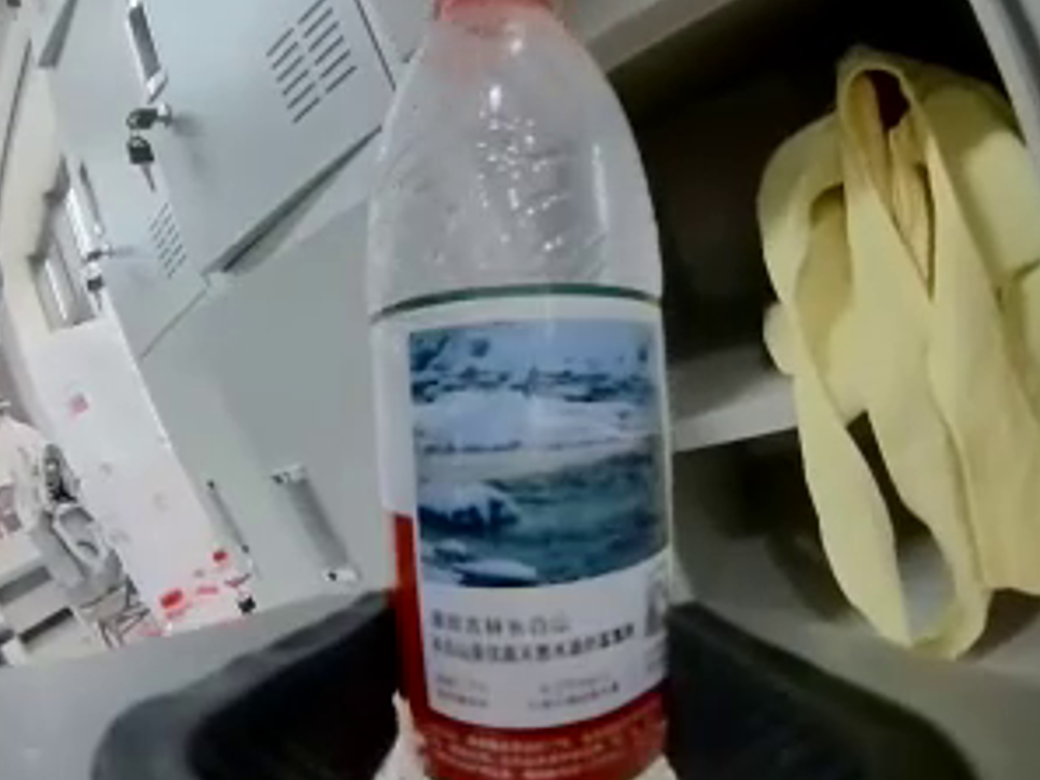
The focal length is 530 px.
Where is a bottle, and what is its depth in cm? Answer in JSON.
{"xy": [512, 222], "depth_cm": 9.0}
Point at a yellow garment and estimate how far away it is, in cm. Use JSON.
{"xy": [908, 243], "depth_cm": 24.5}
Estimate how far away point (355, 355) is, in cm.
35.2
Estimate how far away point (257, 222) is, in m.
0.375
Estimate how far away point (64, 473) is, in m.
2.607
